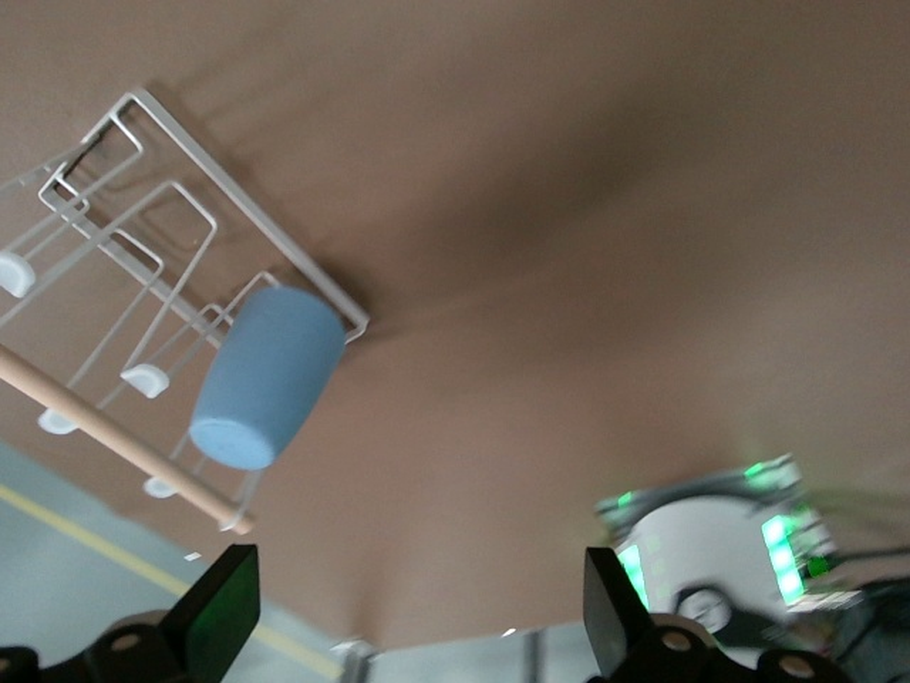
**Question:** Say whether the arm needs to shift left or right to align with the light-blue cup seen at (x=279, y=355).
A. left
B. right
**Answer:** A. left

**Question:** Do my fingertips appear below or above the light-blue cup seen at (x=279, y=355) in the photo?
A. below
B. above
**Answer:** A. below

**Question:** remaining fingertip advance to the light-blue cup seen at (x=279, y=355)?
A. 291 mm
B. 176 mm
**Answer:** B. 176 mm

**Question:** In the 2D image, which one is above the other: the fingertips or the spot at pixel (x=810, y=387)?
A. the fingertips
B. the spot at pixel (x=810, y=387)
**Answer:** B. the spot at pixel (x=810, y=387)

